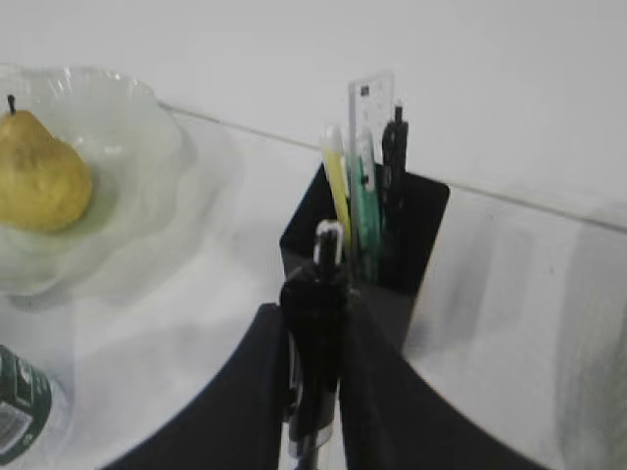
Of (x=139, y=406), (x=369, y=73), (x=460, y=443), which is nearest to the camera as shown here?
(x=460, y=443)

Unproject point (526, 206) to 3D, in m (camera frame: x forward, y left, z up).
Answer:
(0.379, -0.165, 0.008)

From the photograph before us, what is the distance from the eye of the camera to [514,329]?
0.323m

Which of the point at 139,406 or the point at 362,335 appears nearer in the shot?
the point at 362,335

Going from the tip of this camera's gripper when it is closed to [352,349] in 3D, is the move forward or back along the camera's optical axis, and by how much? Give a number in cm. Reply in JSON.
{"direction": "back", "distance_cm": 2.8}

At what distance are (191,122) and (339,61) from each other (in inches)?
6.40

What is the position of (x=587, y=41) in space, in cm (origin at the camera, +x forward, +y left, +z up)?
(48.6, -27.2, 17.6)

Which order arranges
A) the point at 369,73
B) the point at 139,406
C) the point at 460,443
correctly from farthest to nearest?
the point at 369,73
the point at 139,406
the point at 460,443

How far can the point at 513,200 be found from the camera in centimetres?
38.3

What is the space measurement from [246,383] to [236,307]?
0.267 metres

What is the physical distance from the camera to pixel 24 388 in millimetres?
260

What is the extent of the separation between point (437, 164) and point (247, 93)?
198mm

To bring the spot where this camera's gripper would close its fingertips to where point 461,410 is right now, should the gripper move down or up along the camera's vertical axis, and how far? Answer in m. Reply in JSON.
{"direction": "down", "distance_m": 0.093}

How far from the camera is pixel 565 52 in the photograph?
47.9 centimetres

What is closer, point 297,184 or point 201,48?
point 297,184

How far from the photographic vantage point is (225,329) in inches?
13.12

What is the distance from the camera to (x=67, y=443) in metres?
0.296

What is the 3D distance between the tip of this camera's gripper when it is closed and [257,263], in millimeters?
245

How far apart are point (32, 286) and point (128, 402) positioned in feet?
0.381

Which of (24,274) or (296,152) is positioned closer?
(24,274)

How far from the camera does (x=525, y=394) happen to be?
298 millimetres

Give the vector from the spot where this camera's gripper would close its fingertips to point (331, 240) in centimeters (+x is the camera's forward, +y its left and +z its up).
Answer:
(-1.5, -0.5, 2.0)

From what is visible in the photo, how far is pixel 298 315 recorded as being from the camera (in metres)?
0.108

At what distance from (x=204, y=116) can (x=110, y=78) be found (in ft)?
0.280

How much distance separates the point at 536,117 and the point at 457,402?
10.48 inches

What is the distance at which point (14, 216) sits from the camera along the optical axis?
0.346 metres

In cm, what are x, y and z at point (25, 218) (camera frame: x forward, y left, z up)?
(34.6, 20.7, -0.2)
